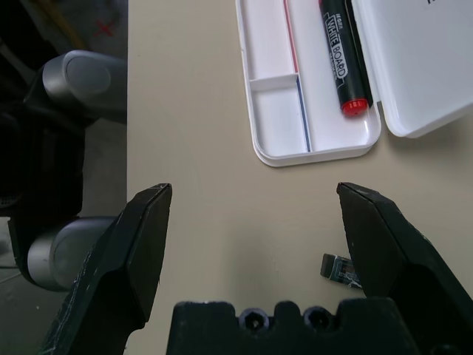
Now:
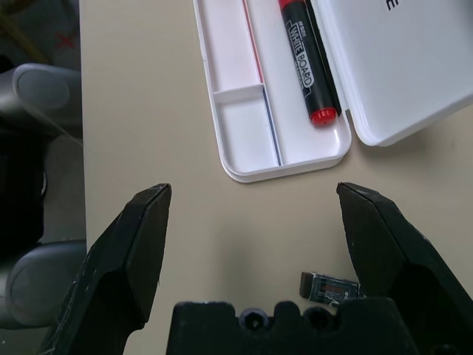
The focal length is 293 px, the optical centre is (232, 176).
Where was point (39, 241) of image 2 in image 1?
[78, 215]
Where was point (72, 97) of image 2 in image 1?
[113, 83]
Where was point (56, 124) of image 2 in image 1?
[97, 107]
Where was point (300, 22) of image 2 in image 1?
[337, 14]
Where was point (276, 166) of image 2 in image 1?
[305, 152]
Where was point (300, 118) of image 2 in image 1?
[331, 108]
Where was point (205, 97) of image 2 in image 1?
[241, 85]
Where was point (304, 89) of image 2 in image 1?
[338, 79]
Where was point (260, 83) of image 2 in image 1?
[294, 72]
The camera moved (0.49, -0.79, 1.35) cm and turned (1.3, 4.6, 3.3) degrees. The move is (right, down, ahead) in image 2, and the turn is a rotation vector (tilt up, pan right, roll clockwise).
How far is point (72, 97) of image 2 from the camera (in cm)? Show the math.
In image 1: (113, 83)
Lens distortion: small
Without the rotation = (113, 83) rotated by (-1.3, -4.6, -3.3) degrees = (80, 95)
Shift in x = 80 − 72 = 8 px, too small to triangulate
Depth ≈ 37.8 cm
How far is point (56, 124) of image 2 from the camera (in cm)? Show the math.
In image 1: (97, 107)
Lens distortion: small
Without the rotation = (97, 107) rotated by (-1.3, -4.6, -3.3) degrees = (64, 120)
Shift in x = 64 − 56 = 8 px, too small to triangulate
Depth ≈ 37.7 cm
